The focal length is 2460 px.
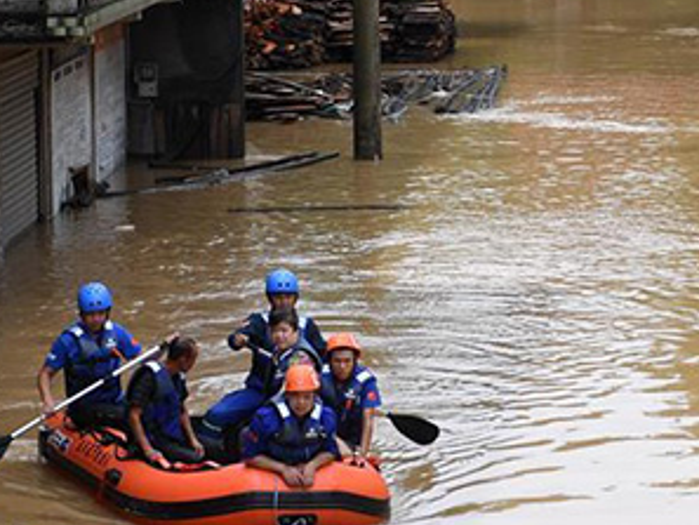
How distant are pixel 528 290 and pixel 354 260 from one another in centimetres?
273

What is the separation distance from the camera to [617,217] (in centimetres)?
2903

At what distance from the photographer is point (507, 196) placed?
31150 mm

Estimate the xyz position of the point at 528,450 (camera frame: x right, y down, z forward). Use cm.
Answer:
(130, 137, 1787)

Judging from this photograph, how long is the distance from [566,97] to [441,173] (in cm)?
988

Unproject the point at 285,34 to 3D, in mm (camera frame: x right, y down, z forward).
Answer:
(-1229, -4420, 47729)

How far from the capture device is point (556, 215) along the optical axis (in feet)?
96.5

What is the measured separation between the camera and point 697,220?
28.8 meters

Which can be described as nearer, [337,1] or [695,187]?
[695,187]

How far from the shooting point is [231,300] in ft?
79.5

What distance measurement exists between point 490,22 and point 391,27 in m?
11.0

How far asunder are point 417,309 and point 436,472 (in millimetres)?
6251

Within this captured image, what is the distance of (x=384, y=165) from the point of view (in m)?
34.5

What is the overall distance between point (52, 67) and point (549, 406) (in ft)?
38.2

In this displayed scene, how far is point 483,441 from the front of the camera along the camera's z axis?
1819 cm

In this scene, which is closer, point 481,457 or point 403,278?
point 481,457

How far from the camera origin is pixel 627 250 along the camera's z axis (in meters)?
26.6

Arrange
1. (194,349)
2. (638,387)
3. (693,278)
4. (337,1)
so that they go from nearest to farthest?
(194,349)
(638,387)
(693,278)
(337,1)

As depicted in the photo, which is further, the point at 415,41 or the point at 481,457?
the point at 415,41

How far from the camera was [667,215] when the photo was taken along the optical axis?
1149 inches

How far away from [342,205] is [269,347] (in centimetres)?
1327

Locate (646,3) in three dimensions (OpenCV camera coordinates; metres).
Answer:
(7.98, -6.97, 65.92)

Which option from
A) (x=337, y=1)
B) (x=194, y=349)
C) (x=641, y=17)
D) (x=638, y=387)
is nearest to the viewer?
(x=194, y=349)
